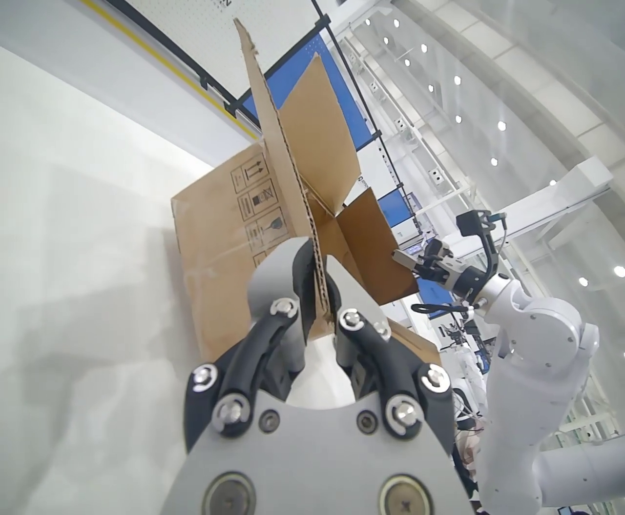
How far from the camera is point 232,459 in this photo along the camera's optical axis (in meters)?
0.051

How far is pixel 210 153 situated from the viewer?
1.673 meters

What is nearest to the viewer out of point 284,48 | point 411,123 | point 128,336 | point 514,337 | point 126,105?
point 128,336

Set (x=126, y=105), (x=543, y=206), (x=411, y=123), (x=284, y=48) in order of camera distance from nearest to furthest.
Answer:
1. (x=126, y=105)
2. (x=284, y=48)
3. (x=543, y=206)
4. (x=411, y=123)

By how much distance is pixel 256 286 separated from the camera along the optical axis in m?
0.100

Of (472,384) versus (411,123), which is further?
(411,123)

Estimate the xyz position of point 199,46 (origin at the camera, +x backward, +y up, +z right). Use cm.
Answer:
(-173.2, 167.4, -94.6)

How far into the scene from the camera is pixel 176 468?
22.6cm

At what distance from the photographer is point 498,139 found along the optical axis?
5.001 meters

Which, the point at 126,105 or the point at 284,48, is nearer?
the point at 126,105

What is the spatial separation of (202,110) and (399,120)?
5.965m

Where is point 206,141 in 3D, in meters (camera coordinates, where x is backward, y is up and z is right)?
(-1.707, 0.873, -0.841)

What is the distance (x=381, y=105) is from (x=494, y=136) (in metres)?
2.921

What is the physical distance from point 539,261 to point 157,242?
754.0 centimetres

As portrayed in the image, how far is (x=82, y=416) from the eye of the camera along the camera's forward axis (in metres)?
0.186

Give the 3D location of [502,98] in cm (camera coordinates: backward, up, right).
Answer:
(-443.4, 325.2, 372.2)

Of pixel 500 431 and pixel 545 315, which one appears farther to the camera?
pixel 500 431

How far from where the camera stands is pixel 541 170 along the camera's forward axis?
4.388 metres

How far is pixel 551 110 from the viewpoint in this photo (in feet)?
12.141

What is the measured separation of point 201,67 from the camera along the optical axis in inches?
73.39

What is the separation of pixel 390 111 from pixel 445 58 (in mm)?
1630

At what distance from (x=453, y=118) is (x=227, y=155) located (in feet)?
20.951

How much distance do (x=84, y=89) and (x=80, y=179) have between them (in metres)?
1.318
